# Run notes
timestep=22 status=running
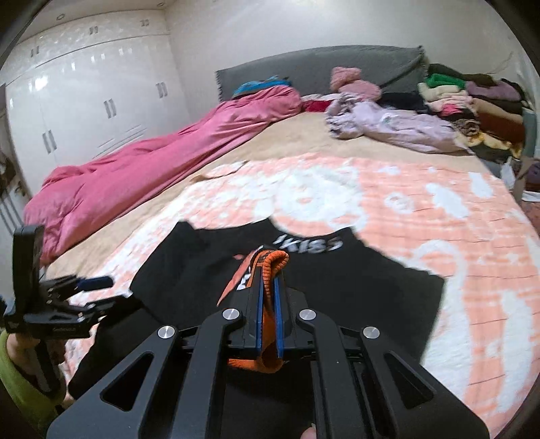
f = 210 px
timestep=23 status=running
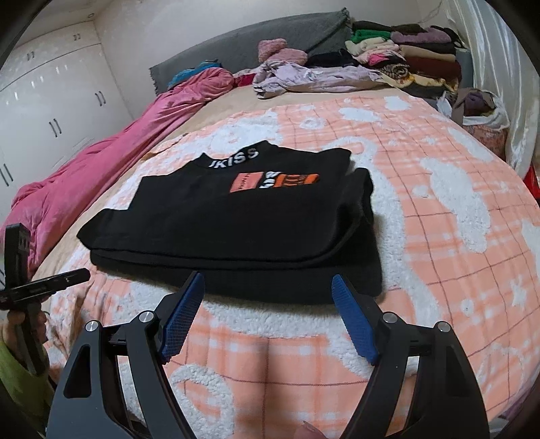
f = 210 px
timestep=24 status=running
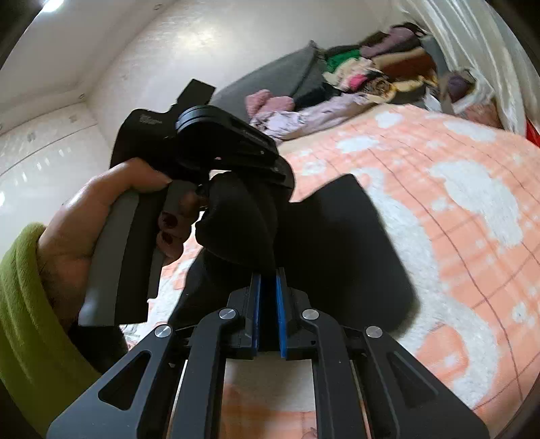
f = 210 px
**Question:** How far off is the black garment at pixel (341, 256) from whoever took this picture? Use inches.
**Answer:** 7.4

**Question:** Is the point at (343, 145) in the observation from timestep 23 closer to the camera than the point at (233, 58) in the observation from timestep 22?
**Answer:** Yes

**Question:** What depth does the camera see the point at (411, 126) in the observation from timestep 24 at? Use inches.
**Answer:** 14.1

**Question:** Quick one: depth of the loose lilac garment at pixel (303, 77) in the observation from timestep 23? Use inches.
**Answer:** 31.1

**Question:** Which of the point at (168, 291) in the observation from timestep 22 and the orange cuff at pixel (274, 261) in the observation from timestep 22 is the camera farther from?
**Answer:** point at (168, 291) in the observation from timestep 22

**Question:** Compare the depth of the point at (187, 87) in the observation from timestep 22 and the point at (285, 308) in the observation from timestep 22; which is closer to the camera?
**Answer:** point at (285, 308) in the observation from timestep 22

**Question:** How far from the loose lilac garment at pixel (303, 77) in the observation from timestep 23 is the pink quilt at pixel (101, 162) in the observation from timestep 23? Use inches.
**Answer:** 38.3

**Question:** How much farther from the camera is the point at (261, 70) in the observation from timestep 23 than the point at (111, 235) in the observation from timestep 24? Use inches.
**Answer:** 32.5

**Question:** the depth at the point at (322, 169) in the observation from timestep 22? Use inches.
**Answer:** 20.0

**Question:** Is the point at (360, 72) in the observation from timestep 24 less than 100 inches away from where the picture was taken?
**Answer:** Yes

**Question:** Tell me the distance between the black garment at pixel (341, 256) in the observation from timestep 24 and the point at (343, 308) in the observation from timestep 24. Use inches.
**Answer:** 2.2

